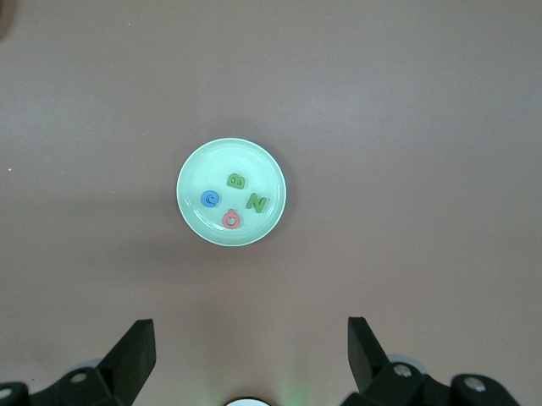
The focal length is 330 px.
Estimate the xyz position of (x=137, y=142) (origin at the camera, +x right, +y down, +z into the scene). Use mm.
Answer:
(-250, -115, 604)

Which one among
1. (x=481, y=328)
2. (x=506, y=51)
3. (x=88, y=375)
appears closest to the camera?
(x=88, y=375)

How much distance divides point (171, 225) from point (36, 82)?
0.35 metres

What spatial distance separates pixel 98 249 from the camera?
2.104 ft

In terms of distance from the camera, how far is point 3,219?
63.3 cm

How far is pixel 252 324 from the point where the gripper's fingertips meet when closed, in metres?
0.54

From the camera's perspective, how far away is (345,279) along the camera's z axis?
2.121 feet

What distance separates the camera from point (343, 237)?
2.073 ft

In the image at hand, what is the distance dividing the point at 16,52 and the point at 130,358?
27.15 inches

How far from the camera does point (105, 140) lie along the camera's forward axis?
60.3 cm

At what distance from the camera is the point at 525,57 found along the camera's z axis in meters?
0.57

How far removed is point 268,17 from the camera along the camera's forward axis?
0.57 meters

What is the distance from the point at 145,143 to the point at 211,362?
0.46 meters

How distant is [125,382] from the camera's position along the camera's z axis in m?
0.12

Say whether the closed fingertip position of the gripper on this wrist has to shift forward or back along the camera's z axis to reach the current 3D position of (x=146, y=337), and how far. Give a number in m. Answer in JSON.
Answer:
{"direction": "back", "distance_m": 0.025}

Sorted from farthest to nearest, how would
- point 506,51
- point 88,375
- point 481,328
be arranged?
point 481,328 → point 506,51 → point 88,375

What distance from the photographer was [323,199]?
2.032ft

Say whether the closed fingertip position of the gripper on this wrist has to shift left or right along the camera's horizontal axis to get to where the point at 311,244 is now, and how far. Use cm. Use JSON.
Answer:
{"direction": "right", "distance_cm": 8.5}

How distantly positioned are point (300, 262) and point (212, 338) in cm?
24.4

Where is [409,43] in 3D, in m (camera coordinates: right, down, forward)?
(0.239, -0.282, 0.570)

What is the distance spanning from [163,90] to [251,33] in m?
0.19

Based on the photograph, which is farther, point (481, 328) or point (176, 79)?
point (481, 328)

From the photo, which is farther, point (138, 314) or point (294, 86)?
point (138, 314)

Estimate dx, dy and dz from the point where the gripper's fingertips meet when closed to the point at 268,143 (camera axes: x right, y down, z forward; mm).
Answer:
(2, -172, 439)

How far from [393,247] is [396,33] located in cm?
38.9

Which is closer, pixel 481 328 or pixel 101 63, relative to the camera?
pixel 101 63

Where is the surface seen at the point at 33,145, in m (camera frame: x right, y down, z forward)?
(-0.447, -0.111, 0.606)
